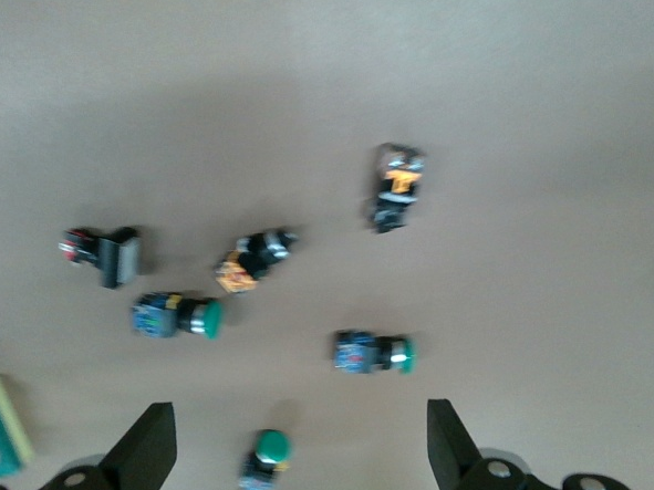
Does the spot at pixel x=165, y=237 fall at a range of less than 30 cm from the camera? no
I'd like the distance from the camera to the spot at pixel x=470, y=250. About 41.6 cm from the camera.
Checking: how far is the spot at pixel x=499, y=415 from the load switch @ x=161, y=316? Approximately 39.8 cm.
Estimate how far from the lens the load switch @ x=161, y=316 is. Somewhere near 40.1 cm.
What margin of depth does the spot at pixel x=499, y=415 have over the spot at pixel x=133, y=476? Something like 38.3 cm.
what is distance of the spot at pixel x=179, y=298 to the camera Around 41.3 cm.
Does the spot at pixel x=18, y=205 lie beyond 20 cm of the camera? yes
Under 20 cm from the camera, the spot at pixel x=132, y=462? yes
